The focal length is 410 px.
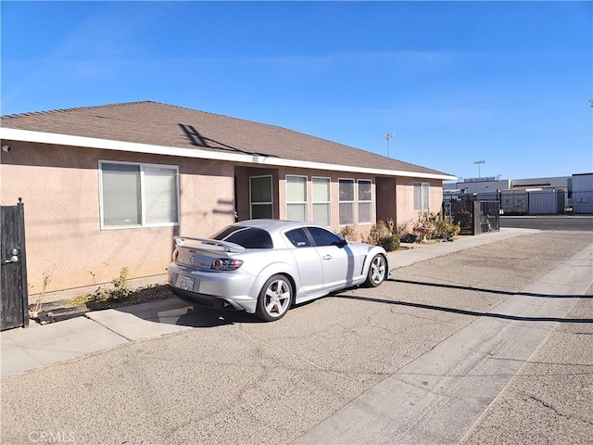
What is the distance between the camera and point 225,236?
6.63 meters

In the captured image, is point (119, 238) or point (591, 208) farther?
point (591, 208)

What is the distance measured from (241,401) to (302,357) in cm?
116

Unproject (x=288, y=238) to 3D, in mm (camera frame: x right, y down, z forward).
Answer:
(-128, 263, 6617)

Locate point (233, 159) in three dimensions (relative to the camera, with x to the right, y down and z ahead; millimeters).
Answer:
(-1595, -1571, 10242)

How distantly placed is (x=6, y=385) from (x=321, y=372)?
3110 millimetres

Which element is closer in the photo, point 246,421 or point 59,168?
point 246,421

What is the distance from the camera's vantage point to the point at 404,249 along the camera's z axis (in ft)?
47.5

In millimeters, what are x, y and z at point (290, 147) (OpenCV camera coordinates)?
(-208, -2570, 14047)

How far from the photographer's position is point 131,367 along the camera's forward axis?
4.39 meters

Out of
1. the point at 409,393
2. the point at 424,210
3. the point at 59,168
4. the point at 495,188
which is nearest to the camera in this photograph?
the point at 409,393

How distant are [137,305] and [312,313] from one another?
3.02m

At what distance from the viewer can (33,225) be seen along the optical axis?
24.3 ft

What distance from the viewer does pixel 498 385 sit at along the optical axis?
13.0ft

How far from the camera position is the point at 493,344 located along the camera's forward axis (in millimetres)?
5102

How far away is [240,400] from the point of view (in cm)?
368

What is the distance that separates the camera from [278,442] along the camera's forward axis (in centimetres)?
303

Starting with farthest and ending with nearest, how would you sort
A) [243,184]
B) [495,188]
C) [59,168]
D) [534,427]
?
1. [495,188]
2. [243,184]
3. [59,168]
4. [534,427]

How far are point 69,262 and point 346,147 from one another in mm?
14500

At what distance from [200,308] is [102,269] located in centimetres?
290

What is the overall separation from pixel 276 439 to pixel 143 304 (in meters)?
4.71

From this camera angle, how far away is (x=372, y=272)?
27.0 feet

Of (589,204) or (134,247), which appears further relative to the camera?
(589,204)
